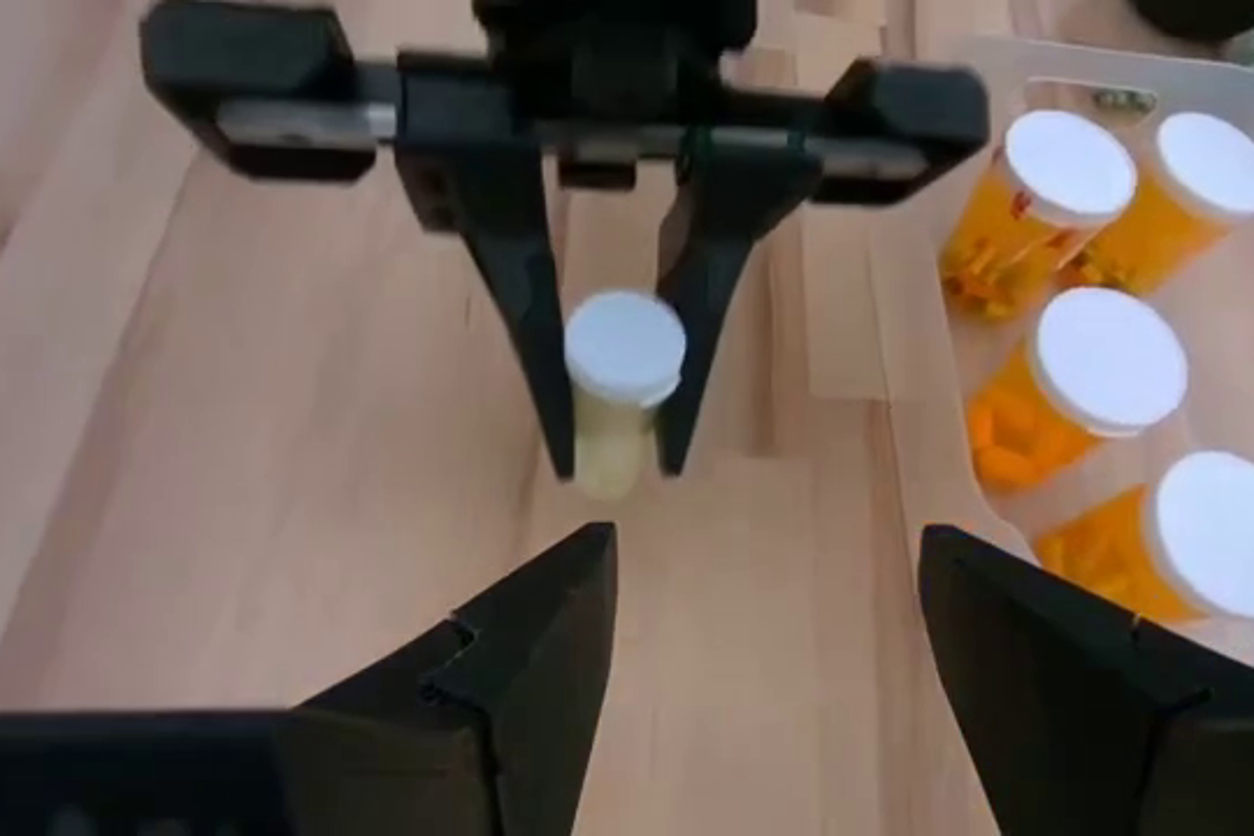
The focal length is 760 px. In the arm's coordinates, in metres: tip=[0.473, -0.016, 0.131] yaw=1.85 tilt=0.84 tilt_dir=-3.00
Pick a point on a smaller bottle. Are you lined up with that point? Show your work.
Smaller bottle: pixel (623, 335)
Where the gripper would land if lowered straight down: (676, 682)
Error right in the image: about -0.024 m
Error up in the image: about 0.054 m
Image right, in the arm's axes = (cos(yaw), sin(yaw)) = (cos(1.85), sin(1.85)) = (-0.276, 0.961)
Image up, in the arm's axes = (-sin(yaw), cos(yaw)) = (-0.961, -0.276)
Move = error right * image right + error up * image up = -0.024 * (-0.276, 0.961) + 0.054 * (-0.961, -0.276) = (-0.045, -0.038) m
Target = tip + move = (0.473, -0.016) + (-0.045, -0.038) = (0.428, -0.054) m
Distance to move = sqrt((-0.045)^2 + (-0.038)^2) = 0.059 m
Lined up (within 0.02 m)? 0.059 >= 0.02, so no
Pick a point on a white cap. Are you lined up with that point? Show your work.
White cap: pixel (1227, 523)
Where the gripper would land if lowered straight down: (676, 682)
Error right in the image: about 0.136 m
Error up in the image: about 0.033 m
Image right, in the arm's axes = (cos(yaw), sin(yaw)) = (cos(1.85), sin(1.85)) = (-0.276, 0.961)
Image up, in the arm's axes = (-sin(yaw), cos(yaw)) = (-0.961, -0.276)
Move = error right * image right + error up * image up = 0.136 * (-0.276, 0.961) + 0.033 * (-0.961, -0.276) = (-0.069, 0.122) m
Target = tip + move = (0.473, -0.016) + (-0.069, 0.122) = (0.404, 0.106) m
Distance to move = sqrt((-0.069)^2 + 0.122^2) = 0.140 m
Lined up (within 0.02 m)? 0.140 >= 0.02, so no
